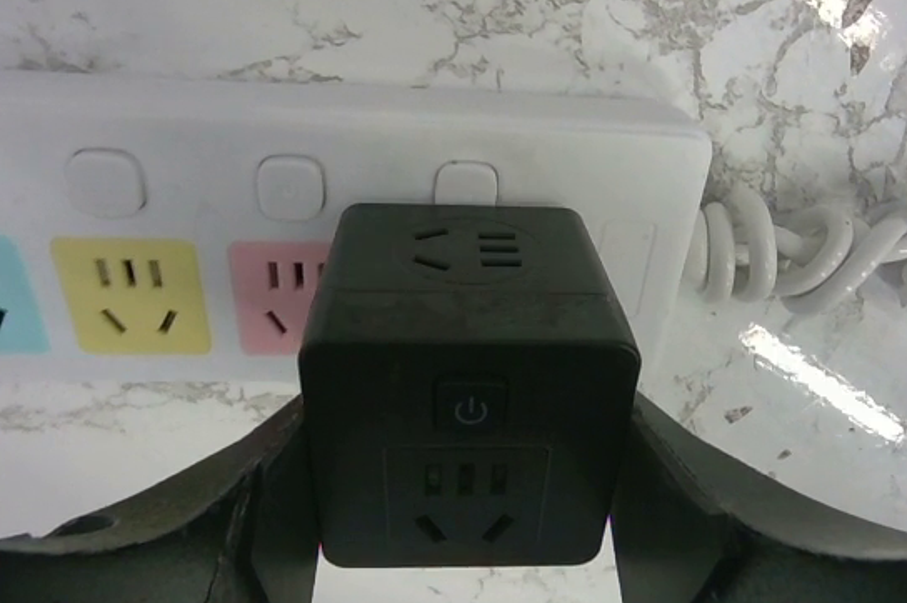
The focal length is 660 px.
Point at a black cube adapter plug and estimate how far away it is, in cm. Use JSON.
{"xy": [471, 357], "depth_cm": 10.7}
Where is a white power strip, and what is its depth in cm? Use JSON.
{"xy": [132, 224], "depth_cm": 15.6}
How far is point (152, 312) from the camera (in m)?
0.168
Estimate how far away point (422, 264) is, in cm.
12.8
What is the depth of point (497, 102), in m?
0.163
